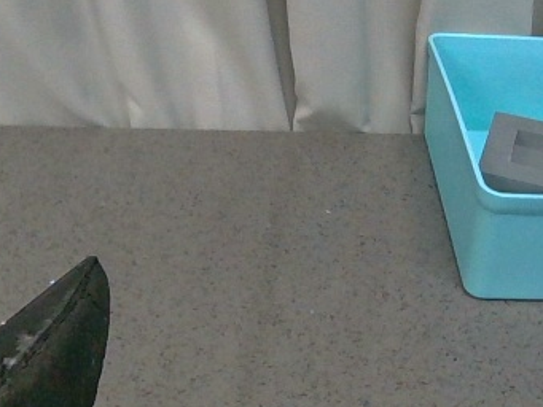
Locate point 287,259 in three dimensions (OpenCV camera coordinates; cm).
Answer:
(1.3, 4.2, 49.1)

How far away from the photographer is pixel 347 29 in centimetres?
55.3

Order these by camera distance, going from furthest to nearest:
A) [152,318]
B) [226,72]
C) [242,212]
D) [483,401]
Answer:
[226,72] → [242,212] → [152,318] → [483,401]

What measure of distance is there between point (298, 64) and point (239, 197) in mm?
133

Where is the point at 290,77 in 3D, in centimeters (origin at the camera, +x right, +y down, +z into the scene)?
(1.9, -12.1, 60.2)

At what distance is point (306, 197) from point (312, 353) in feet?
0.542

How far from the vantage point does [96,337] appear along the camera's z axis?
95mm

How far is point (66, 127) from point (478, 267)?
1.385 feet

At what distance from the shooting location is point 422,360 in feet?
1.363

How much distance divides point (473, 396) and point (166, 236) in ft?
0.846

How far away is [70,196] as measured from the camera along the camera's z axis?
55.4 centimetres

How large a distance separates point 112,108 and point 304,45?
21.0 centimetres

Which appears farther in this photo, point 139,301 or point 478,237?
point 139,301

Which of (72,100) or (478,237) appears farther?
(72,100)

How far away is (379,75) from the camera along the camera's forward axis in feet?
1.986

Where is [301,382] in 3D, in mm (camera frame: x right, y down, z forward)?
(19, 111, 405)

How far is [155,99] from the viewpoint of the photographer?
0.626 metres

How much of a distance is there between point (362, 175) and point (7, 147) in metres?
0.337

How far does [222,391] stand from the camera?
40.1 centimetres

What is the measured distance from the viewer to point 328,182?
568 millimetres

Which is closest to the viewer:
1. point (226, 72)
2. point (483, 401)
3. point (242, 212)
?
point (483, 401)

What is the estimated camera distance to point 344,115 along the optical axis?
0.612 metres

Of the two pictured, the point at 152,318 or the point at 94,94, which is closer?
the point at 152,318
